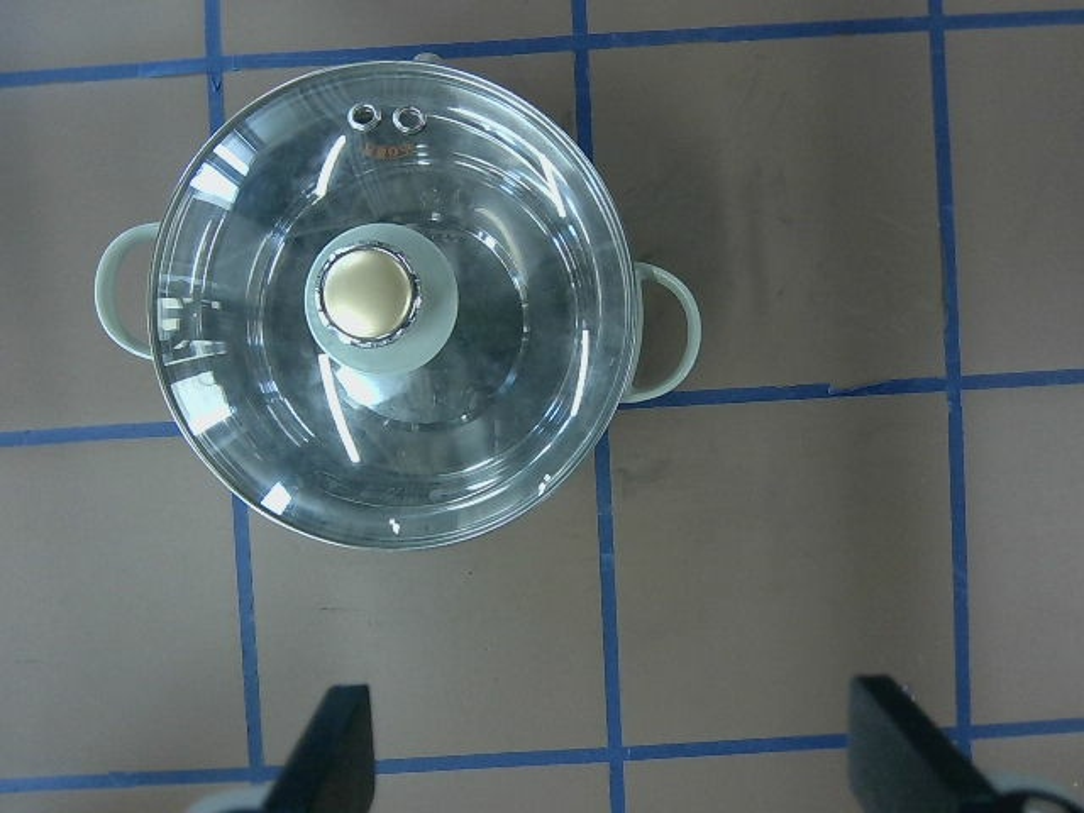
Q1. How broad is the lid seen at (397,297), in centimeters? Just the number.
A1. 24.1

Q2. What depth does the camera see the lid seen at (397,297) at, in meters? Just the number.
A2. 0.325

